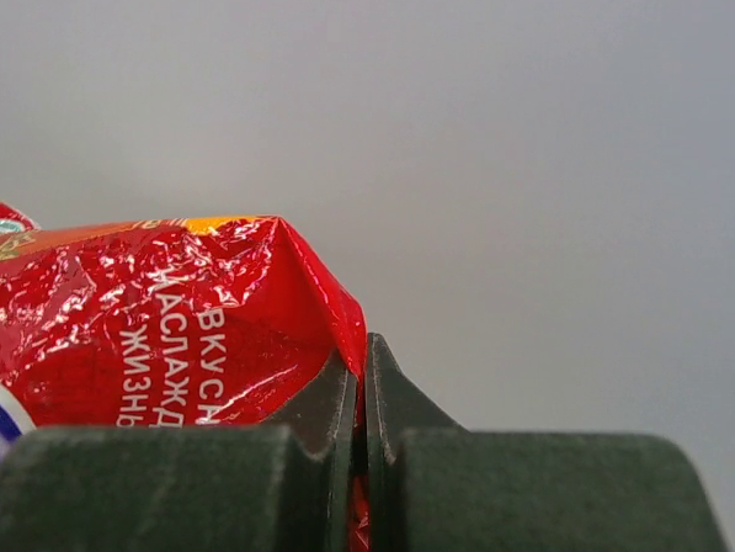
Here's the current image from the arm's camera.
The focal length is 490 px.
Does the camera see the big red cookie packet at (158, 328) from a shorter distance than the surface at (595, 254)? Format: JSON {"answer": true}
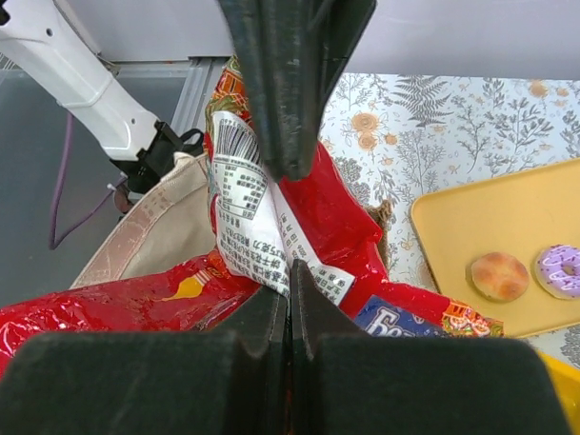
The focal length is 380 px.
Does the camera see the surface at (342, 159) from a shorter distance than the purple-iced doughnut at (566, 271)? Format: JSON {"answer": false}
